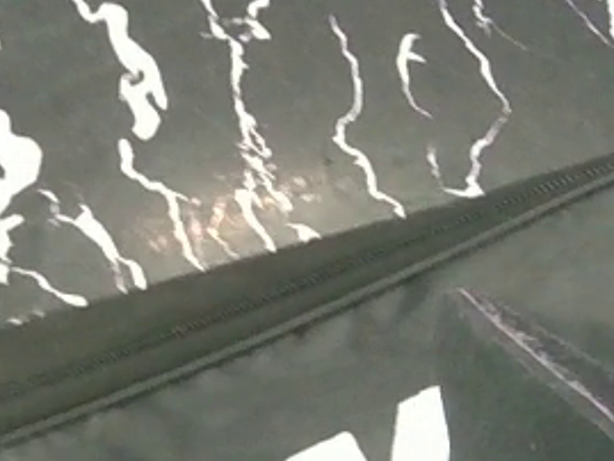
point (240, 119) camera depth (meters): 0.303
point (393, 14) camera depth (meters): 0.305
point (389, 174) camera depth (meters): 0.289
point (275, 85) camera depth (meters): 0.305
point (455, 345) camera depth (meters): 0.144
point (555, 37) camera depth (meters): 0.293
